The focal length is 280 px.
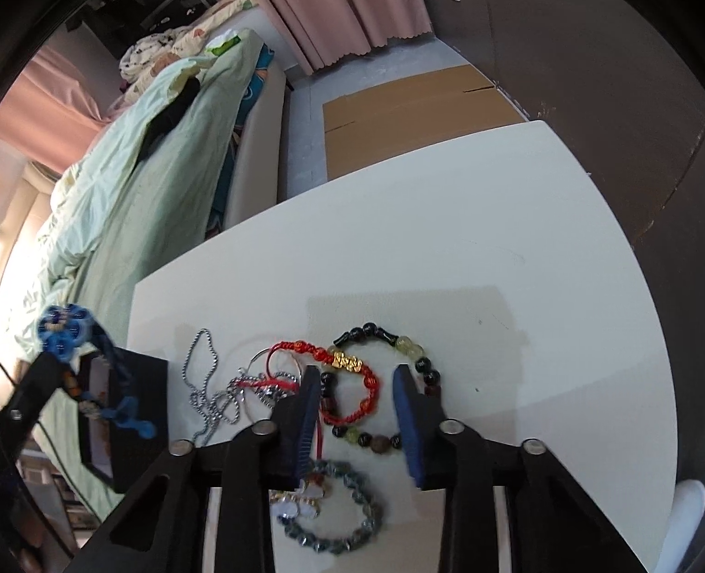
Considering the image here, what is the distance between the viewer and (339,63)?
3.853ft

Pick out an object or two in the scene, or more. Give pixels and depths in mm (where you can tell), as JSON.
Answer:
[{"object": "red cord bracelet", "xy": [350, 363]}, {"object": "silver chain", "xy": [203, 377]}, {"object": "grey-green bead bracelet", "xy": [350, 524]}, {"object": "white counter", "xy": [488, 244], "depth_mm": 135}, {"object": "dark bead bracelet", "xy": [424, 368]}]

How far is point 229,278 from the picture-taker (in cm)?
19.9

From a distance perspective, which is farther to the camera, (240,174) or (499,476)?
(240,174)

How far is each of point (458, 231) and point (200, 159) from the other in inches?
19.86

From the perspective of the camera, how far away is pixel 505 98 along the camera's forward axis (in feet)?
2.305

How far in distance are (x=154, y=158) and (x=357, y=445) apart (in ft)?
2.123

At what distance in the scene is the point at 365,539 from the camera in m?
0.102

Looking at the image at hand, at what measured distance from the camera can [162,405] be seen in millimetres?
177

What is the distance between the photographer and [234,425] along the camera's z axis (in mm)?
154

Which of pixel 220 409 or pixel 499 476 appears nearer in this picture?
pixel 499 476

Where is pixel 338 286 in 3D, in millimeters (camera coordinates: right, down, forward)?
(-8, 0, 161)

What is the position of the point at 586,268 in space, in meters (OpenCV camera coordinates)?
(0.119, -0.011, 0.108)

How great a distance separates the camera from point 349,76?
3.504 feet

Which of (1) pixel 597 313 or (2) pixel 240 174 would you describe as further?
(2) pixel 240 174

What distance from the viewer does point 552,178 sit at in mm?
129

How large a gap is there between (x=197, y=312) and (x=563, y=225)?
0.841ft

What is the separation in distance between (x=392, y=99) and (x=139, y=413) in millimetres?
1125
